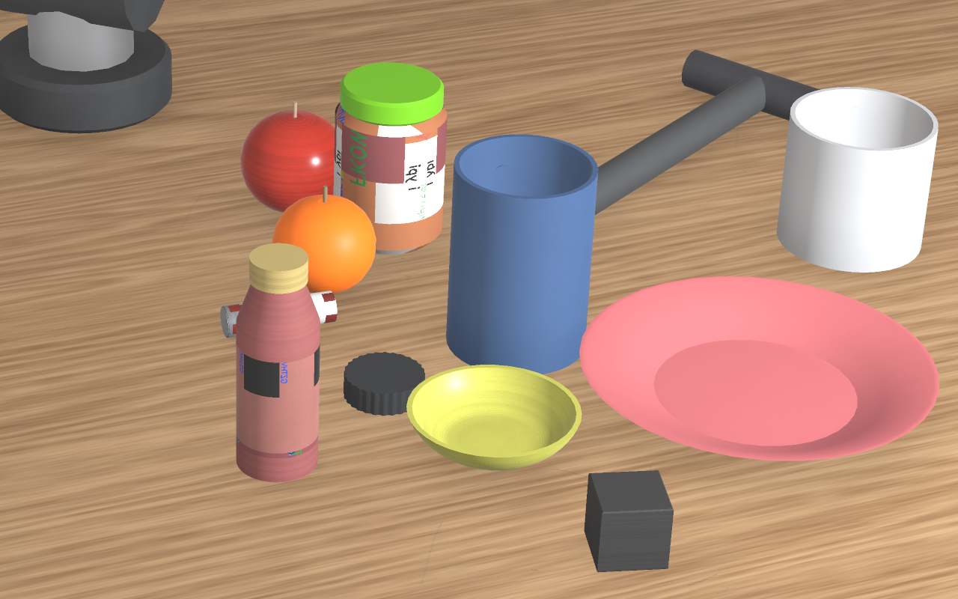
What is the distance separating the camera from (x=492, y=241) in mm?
1438

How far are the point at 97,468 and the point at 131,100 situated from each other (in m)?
0.41

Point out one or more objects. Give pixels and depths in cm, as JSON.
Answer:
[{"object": "mug", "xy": [856, 185], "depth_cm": 157.2}, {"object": "cap", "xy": [381, 382], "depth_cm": 143.5}]

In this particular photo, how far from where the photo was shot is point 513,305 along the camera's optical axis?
4.768 feet

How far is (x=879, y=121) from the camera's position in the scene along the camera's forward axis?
64.70 inches

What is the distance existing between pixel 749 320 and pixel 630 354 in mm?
86

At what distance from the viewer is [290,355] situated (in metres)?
1.33

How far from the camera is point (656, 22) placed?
1923 millimetres

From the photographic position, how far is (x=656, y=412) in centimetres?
143.2

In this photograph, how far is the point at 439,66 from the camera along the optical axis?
1.84m

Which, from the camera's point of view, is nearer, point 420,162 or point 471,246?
point 471,246

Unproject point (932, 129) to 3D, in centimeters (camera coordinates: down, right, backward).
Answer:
(-10.3, 27.5, -158.9)

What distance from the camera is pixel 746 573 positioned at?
1.32 m

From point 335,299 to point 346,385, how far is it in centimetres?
11.3

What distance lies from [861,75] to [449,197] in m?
0.36

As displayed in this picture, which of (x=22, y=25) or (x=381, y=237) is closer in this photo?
(x=381, y=237)

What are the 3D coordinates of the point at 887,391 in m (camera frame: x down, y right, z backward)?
(0.051, 0.227, -1.458)

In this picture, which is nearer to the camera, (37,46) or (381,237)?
(381,237)
